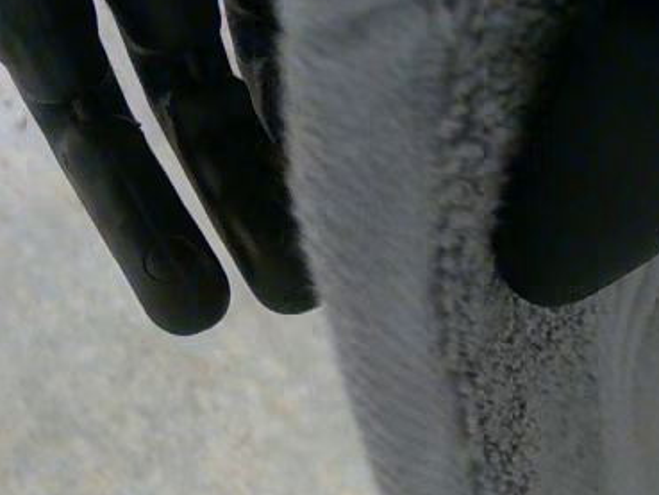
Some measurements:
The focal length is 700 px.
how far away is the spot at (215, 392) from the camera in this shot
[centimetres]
66 centimetres from the camera.
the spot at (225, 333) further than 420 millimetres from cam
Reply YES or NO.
YES
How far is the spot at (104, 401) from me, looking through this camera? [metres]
Maybe 0.63 metres.
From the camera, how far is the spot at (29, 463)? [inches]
Maybe 24 inches.
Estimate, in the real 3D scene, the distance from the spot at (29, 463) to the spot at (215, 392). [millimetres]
roughly 169 millimetres
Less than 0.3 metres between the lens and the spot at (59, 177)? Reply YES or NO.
NO
